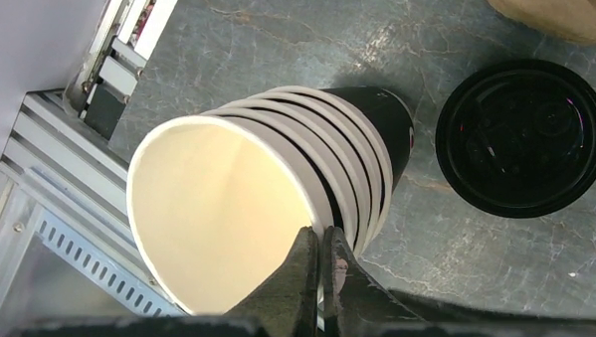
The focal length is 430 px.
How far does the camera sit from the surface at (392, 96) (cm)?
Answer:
30.4 centimeters
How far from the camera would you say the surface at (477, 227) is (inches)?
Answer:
12.7 inches
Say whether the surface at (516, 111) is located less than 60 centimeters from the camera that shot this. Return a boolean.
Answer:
true
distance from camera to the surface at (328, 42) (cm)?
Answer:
32.0 centimeters
